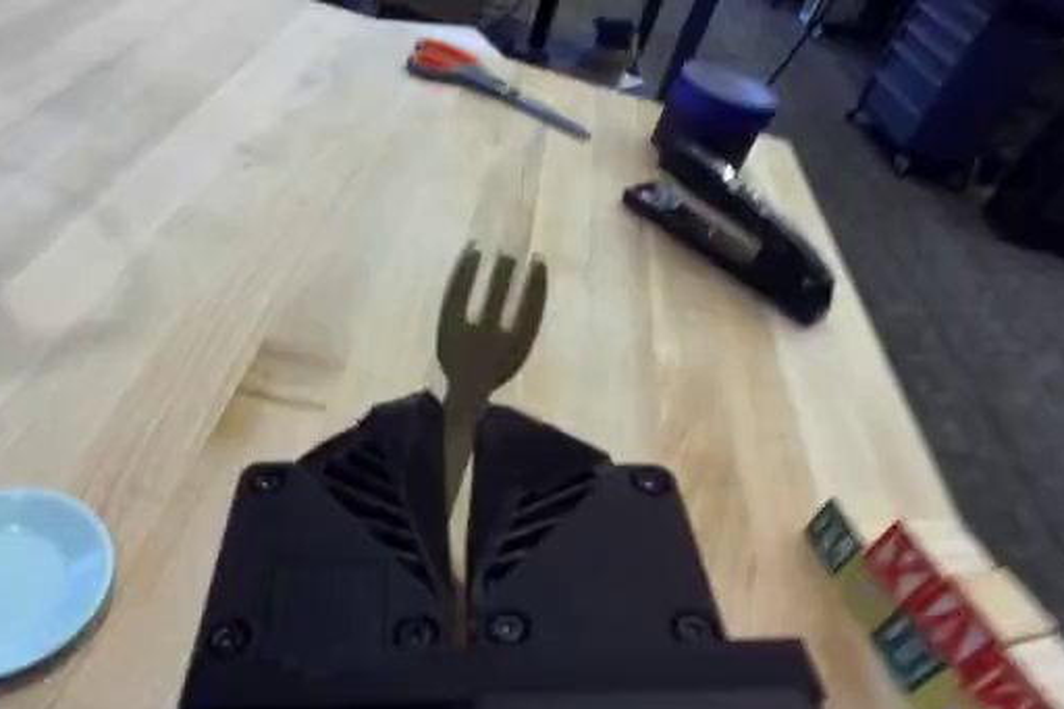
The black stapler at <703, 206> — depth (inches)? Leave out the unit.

23.5

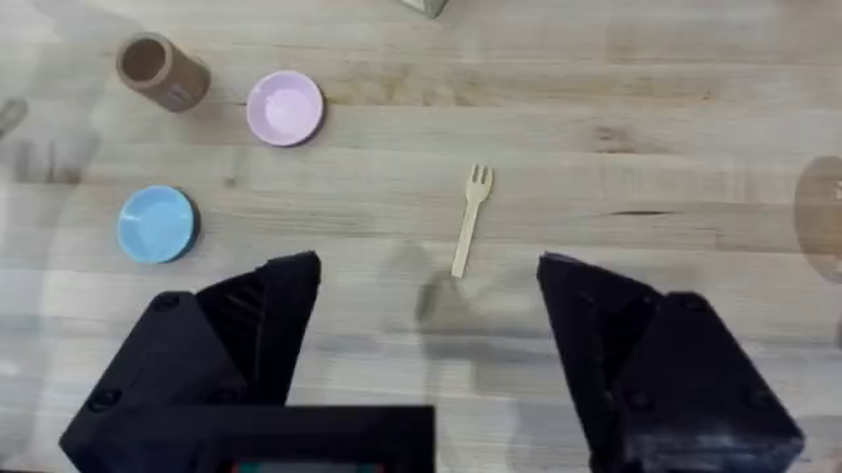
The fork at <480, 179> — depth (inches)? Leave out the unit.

18.4

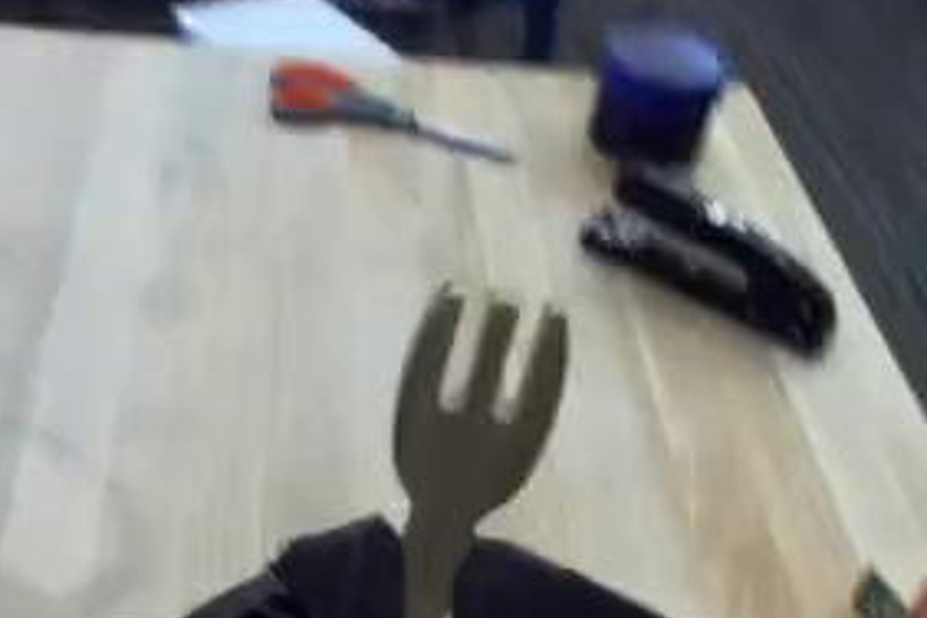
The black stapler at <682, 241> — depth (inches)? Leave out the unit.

32.2

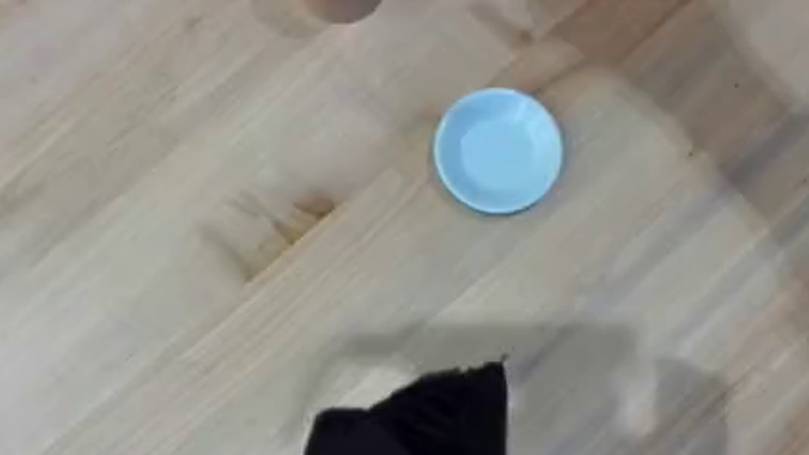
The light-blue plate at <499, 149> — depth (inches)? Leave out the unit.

17.1

